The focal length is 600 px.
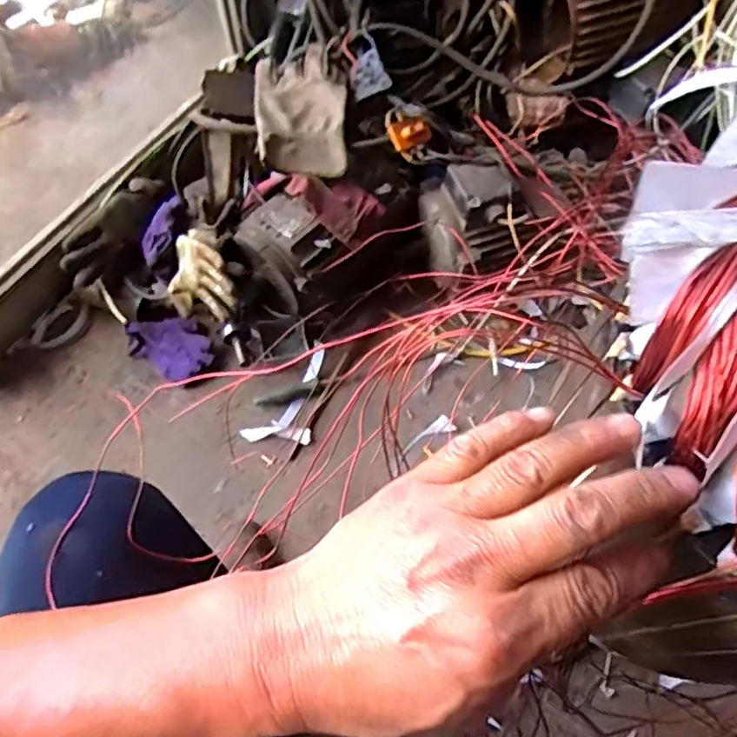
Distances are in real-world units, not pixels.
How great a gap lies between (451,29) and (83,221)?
66.7 cm

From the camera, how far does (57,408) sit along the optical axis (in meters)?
0.91

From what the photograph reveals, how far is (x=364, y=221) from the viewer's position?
85.0 cm

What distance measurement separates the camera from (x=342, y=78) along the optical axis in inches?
34.61

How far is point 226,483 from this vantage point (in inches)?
34.19

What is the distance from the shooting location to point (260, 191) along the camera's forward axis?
2.748 feet

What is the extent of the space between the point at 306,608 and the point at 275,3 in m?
1.01

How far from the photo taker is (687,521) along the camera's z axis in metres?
0.24

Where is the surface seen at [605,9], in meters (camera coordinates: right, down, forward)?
(0.336, -0.509, 0.856)

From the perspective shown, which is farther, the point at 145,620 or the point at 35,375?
the point at 35,375

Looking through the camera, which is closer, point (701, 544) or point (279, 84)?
point (701, 544)

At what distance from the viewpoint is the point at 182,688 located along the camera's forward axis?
216 millimetres

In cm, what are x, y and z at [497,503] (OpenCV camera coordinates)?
(4.8, 5.0, 22.2)

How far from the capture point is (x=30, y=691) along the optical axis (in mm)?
229

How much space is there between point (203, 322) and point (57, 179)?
1.310 ft

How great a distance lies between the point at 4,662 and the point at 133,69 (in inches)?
49.34

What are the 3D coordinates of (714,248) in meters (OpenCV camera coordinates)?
(0.134, -0.046, 0.234)

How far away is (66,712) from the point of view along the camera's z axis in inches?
8.64

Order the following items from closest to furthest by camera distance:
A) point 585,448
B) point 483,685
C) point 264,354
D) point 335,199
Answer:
1. point 483,685
2. point 585,448
3. point 335,199
4. point 264,354

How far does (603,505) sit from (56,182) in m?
1.13

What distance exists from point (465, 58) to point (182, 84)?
0.49m

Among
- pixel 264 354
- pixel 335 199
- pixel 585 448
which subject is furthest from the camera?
pixel 264 354

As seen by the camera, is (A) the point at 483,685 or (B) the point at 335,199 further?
(B) the point at 335,199
